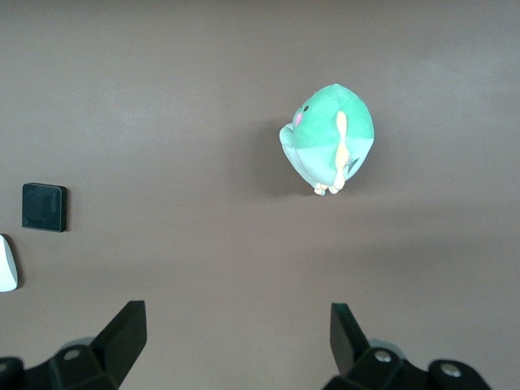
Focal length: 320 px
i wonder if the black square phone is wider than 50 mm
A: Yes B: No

A

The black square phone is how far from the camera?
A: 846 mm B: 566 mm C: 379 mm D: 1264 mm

B

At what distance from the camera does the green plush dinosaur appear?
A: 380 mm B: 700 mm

A

